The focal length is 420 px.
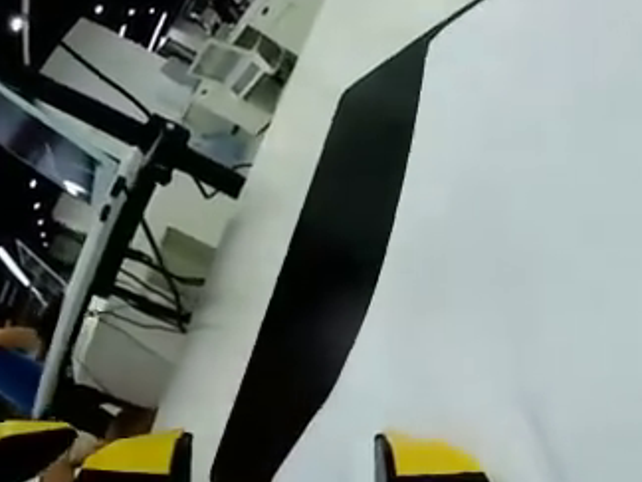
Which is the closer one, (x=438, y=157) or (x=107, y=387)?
(x=438, y=157)

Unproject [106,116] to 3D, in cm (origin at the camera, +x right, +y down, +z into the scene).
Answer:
(-26.9, -16.3, 46.7)

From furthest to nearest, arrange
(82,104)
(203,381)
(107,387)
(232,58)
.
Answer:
1. (232,58)
2. (107,387)
3. (82,104)
4. (203,381)

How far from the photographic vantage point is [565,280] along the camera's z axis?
0.352 feet

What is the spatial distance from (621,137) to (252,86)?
10.526ft

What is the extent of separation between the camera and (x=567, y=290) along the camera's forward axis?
0.105 meters

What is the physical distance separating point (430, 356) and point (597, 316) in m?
0.062

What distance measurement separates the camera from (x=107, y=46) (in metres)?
3.935

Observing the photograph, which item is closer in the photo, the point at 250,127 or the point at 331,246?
the point at 331,246

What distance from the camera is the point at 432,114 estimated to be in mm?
214

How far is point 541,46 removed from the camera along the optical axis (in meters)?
0.155

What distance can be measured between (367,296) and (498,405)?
0.093 metres

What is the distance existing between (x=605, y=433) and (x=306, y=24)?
269.3 centimetres

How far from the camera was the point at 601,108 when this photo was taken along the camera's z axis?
11.7 cm

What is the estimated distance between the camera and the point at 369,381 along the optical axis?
0.159 meters

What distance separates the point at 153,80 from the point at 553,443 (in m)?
4.713

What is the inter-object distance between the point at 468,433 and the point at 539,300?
0.044m

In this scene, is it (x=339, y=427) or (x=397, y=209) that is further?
(x=397, y=209)

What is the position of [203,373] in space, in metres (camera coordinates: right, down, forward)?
(-0.095, 0.109, 0.322)

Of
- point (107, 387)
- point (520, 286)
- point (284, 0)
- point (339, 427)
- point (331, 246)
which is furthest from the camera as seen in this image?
point (284, 0)

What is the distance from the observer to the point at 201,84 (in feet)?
10.370

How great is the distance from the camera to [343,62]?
15.47 inches

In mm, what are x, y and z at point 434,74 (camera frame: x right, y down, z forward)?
(69, -98, 230)
